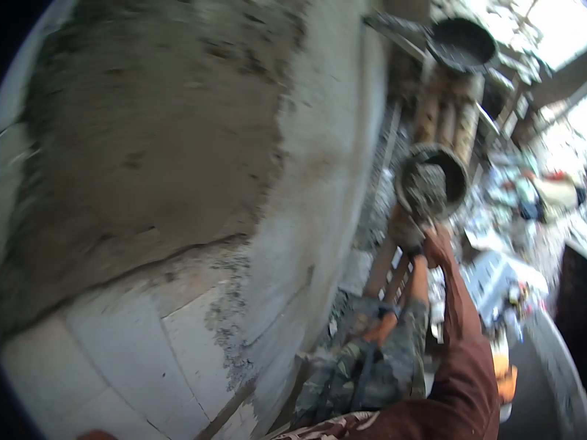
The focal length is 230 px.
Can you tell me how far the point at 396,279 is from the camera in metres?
0.98

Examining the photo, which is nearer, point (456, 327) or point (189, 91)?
point (189, 91)

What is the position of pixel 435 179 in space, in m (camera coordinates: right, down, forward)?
(0.400, -0.118, 0.545)

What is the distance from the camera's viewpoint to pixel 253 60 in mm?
380

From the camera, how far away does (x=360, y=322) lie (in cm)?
111.4

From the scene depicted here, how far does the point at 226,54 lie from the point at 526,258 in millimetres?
3389

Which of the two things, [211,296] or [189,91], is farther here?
[211,296]

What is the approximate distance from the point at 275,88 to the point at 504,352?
3257 millimetres

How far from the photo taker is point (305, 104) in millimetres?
649

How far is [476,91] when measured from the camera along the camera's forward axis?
0.55 metres

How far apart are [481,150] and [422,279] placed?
7.046 feet

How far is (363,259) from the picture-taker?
266.1 cm

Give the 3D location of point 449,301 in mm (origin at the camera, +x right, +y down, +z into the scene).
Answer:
(337, 181, 386)

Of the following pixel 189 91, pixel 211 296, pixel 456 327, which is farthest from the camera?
pixel 211 296

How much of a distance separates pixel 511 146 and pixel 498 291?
1.54 m

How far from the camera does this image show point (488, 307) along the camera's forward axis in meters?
1.46

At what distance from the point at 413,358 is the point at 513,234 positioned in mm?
2591

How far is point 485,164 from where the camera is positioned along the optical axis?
1.75 meters

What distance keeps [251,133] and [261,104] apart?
0.248 feet

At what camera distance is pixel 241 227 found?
0.57 m

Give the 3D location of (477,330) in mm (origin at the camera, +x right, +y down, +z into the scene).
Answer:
(345, 213, 284)

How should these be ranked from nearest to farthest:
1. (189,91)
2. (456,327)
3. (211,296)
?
(189,91) < (456,327) < (211,296)

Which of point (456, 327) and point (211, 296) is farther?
point (211, 296)
